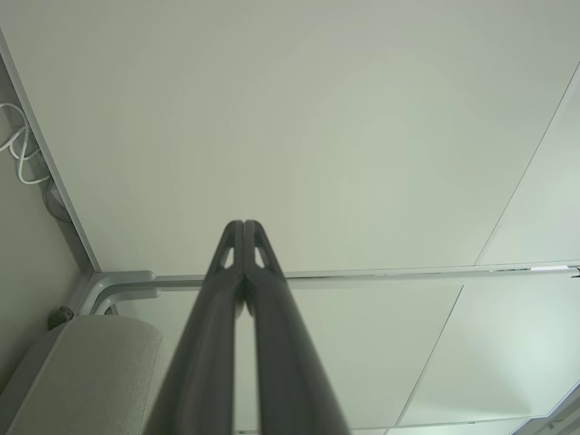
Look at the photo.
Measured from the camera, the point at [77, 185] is 66.6 cm away.
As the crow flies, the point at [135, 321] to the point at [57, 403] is 21.7 cm.
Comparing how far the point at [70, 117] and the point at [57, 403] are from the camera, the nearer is the point at [57, 403].
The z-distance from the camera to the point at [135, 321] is 66.1 cm.
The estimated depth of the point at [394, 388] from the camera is 135.5 cm.
